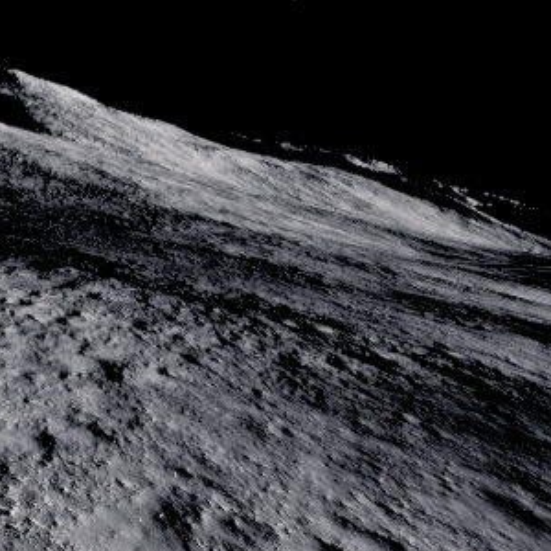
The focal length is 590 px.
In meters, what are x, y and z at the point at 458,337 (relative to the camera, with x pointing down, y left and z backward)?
(2.42, -7.21, -26.84)

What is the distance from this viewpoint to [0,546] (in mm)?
5721

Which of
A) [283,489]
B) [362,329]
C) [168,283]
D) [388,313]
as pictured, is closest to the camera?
[283,489]

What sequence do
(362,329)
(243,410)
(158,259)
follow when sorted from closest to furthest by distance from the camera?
(243,410) → (362,329) → (158,259)

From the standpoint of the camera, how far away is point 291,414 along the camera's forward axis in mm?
12754

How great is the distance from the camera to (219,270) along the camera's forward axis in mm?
36998

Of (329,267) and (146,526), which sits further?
(329,267)

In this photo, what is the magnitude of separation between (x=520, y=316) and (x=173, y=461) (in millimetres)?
32895

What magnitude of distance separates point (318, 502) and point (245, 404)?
153 inches

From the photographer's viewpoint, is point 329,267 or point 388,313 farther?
point 329,267

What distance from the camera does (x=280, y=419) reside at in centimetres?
1223

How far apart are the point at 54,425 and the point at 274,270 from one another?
3283 centimetres

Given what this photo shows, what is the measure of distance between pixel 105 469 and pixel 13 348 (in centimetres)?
575

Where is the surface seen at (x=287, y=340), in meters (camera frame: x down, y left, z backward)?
(2.12, -0.20, -20.35)

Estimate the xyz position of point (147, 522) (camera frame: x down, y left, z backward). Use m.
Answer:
(2.89, 1.56, -7.04)

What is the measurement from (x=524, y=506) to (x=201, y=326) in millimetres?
11355

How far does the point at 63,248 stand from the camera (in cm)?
3659

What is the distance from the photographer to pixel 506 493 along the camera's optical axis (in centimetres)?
1113

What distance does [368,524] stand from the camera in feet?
28.6

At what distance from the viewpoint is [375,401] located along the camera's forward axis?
49.7 feet

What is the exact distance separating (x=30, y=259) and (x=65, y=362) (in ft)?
65.3

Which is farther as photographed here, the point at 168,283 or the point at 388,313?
the point at 388,313

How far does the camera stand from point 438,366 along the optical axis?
20320 millimetres
